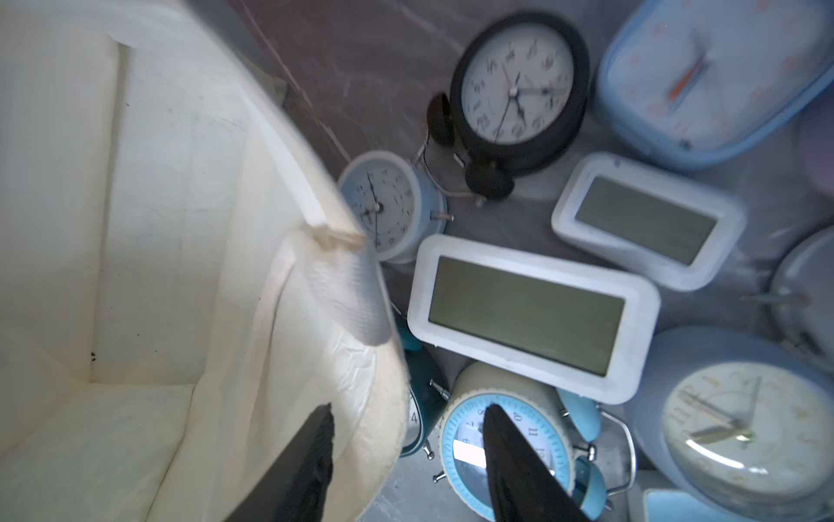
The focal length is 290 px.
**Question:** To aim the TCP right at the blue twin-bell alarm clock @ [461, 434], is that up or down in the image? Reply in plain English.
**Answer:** Camera frame says down.

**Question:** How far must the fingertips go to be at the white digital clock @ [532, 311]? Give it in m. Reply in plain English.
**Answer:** The white digital clock @ [532, 311] is 0.12 metres away.

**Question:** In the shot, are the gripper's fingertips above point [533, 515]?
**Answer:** Yes.

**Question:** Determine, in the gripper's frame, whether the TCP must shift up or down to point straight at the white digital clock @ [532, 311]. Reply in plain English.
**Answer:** In the tool frame, pointing straight at the white digital clock @ [532, 311] requires the gripper to move down.

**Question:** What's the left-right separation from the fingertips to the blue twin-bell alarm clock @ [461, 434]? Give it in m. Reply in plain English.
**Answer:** Maybe 0.03 metres right.

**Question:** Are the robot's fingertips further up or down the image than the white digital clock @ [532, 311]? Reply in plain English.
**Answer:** In the image, the robot's fingertips appear further down.

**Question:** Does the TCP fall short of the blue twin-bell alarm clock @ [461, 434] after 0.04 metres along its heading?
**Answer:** yes

